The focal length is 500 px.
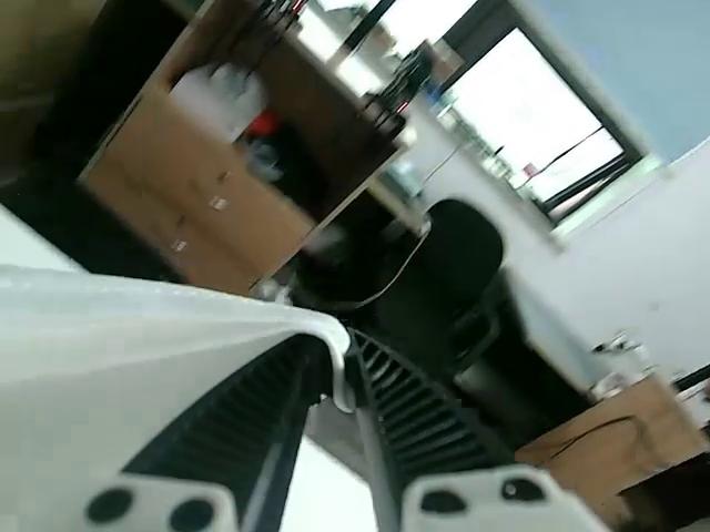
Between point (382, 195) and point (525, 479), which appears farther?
point (382, 195)

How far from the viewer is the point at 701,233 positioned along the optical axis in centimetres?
254.2

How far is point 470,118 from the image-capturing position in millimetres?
2623

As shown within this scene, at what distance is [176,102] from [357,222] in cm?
94.1

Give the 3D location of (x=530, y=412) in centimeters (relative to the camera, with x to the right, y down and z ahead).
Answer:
(77.3, 65.5, 215.1)

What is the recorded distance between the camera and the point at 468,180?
8.597ft

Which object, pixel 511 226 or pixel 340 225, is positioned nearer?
pixel 340 225

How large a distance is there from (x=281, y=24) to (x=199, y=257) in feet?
2.529

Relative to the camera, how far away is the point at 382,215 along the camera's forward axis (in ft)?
6.940

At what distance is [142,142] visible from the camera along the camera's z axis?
4.693 ft

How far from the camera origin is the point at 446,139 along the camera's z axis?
2557mm

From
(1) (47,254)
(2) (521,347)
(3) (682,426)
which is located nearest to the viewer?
(1) (47,254)

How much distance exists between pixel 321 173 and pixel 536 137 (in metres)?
1.399

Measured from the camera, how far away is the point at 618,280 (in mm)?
2693

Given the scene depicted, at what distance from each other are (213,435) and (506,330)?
2.089m

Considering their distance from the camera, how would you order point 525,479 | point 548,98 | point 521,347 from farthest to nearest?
point 548,98
point 521,347
point 525,479

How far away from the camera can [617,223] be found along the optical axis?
2.594 meters

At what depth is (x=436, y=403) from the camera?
0.334ft

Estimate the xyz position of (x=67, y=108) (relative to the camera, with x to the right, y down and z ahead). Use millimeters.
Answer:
(-906, -485, 1626)

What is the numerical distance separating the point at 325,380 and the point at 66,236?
1456 mm

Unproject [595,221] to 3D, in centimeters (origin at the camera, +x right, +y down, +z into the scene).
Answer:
(127.1, -19.5, 261.3)

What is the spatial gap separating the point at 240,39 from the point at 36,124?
0.683 meters

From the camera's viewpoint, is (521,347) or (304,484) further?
(521,347)
